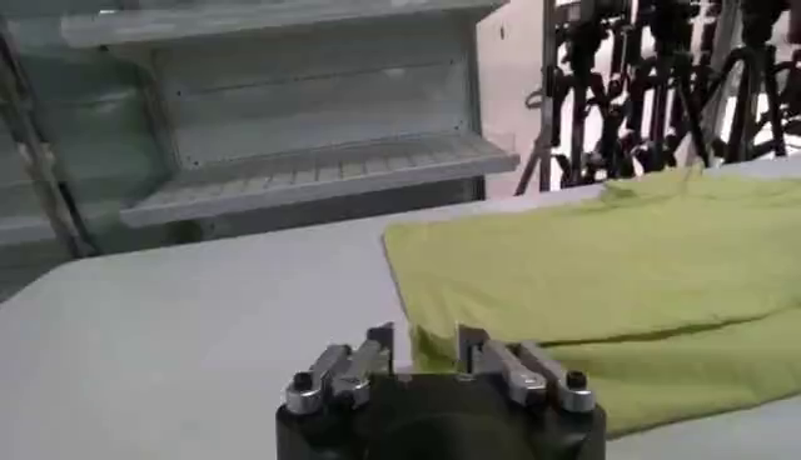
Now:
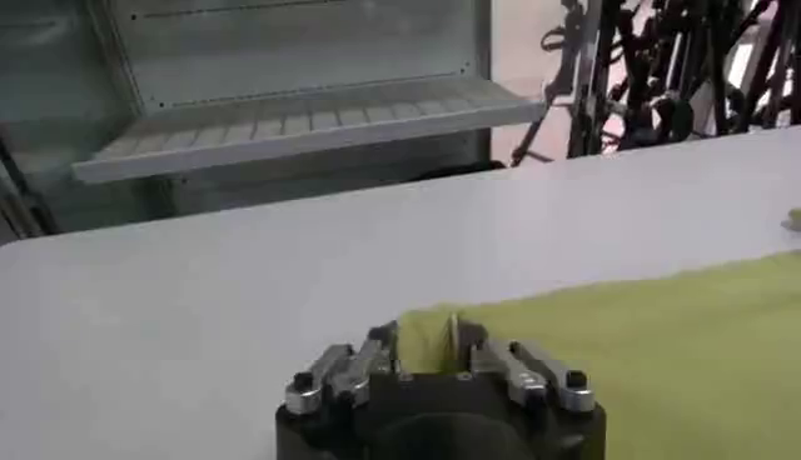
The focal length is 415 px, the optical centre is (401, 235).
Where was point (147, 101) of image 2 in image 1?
[184, 161]
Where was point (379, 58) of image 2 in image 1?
[382, 119]
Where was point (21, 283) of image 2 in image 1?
[77, 286]
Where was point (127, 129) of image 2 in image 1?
[165, 183]
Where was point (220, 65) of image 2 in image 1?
[246, 129]
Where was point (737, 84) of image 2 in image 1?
[716, 132]
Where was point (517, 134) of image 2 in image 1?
[512, 183]
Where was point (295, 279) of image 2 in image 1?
[262, 281]
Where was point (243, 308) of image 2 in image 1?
[222, 298]
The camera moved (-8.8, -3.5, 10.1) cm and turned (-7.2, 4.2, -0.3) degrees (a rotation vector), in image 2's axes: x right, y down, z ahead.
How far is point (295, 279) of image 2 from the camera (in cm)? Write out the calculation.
In image 1: (262, 281)
Lens distortion: small
Corrected for the turn = (262, 281) rotated by (7.2, -4.2, 0.3) degrees = (228, 228)
Parallax in x = 228 − 295 = -67 px
Pixels from centre = 228 − 401 = -173 px
Depth = (focal length × move right − pixels from centre × move ahead) ÷ parallax = (415 × (-8.8) − (-173) × 10.1) ÷ (-67) = (-3652 − (-1747.3)) ÷ (-67) = -1904.7 ÷ (-67) = 28.4 cm
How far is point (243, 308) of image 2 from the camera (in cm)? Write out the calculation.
In image 1: (222, 298)
Lens distortion: small
Corrected for the turn = (222, 298) rotated by (7.2, -4.2, 0.3) degrees = (187, 246)
Parallax in y = 246 − 308 = -62 px
Pixels from centre = 246 − 235 = 11 px
Depth = (focal length × move down − pixels from centre × move ahead) ÷ parallax = (415 × (-3.5) − 11 × 10.1) ÷ (-62) = (-1452.5 − 111.1) ÷ (-62) = -1563.6 ÷ (-62) = 25.2 cm
